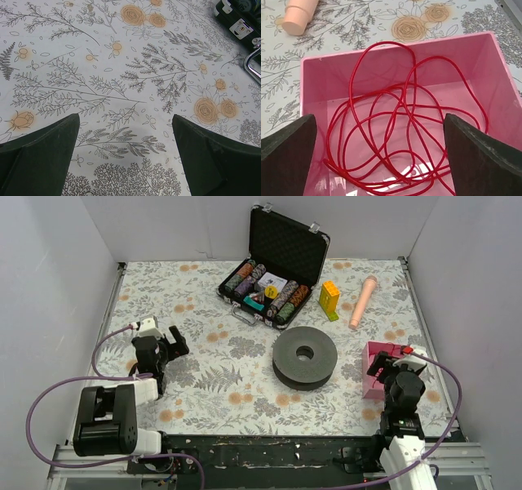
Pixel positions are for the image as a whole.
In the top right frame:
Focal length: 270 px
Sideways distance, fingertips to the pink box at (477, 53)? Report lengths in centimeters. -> Close to 8.0cm right.
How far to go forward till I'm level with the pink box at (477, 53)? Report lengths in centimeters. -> 8.4cm ahead.
